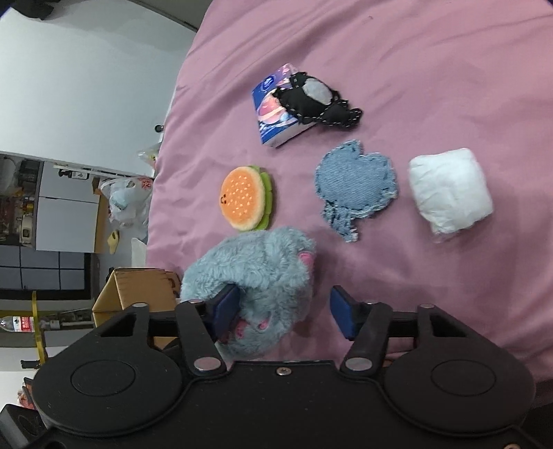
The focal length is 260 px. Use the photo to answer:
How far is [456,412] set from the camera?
1.32 inches

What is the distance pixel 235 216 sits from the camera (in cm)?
22.6

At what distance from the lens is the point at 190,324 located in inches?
3.00

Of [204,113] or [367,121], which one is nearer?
[367,121]

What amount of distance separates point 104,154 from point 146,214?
0.394 metres

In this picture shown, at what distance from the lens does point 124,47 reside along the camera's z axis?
853 millimetres

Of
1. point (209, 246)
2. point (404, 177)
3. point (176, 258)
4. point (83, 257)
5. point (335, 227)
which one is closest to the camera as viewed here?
point (404, 177)

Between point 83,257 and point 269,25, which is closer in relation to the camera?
point 269,25

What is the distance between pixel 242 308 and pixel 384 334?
9.5 centimetres

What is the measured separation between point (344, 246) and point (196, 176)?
0.207 meters

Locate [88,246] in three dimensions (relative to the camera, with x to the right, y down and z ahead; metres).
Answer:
(-1.800, 0.170, 1.876)

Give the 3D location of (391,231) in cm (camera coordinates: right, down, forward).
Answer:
(7.0, 0.3, 15.8)

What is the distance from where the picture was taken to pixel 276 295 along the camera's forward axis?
0.144 meters

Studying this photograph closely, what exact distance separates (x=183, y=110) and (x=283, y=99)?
0.741ft

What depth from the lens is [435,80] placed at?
137 mm

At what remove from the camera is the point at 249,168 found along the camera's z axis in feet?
0.733

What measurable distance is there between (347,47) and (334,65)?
2.2cm

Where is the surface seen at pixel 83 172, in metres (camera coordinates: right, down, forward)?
(-1.122, -0.310, 1.095)

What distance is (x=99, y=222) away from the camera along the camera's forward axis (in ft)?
6.253

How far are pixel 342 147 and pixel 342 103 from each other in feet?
0.131

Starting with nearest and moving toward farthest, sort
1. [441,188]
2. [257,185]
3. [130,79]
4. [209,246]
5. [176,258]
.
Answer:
[441,188] < [257,185] < [209,246] < [176,258] < [130,79]

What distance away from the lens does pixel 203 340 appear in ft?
0.220

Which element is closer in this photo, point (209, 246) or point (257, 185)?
point (257, 185)
